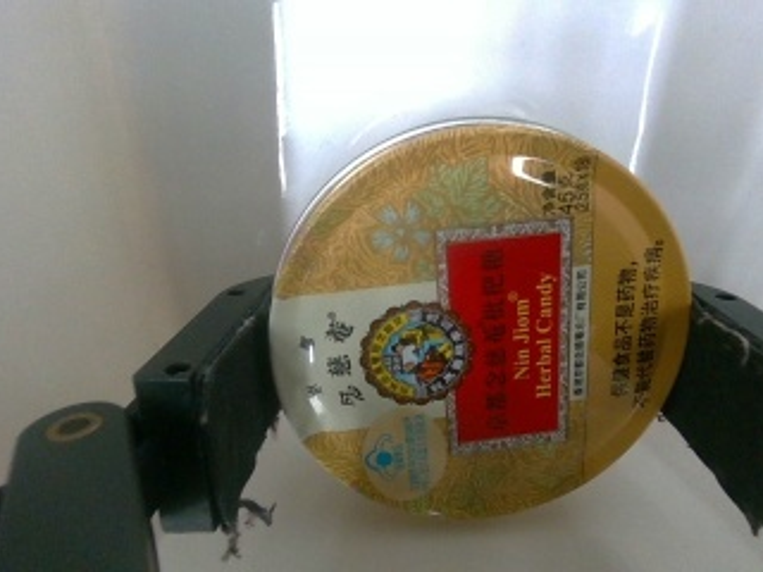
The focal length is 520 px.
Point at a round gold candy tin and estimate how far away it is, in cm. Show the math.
Location: (480, 299)
Edge pixels: (270, 319), (687, 319)
Span in the image = 687 - 270 = 417 px
Real span ~ 6.7 cm
Distance = focal length * real span / span in the image = 520 * 6.7 / 417 = 8.4 cm
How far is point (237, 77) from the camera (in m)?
0.107
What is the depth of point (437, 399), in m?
0.083
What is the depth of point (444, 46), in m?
0.105
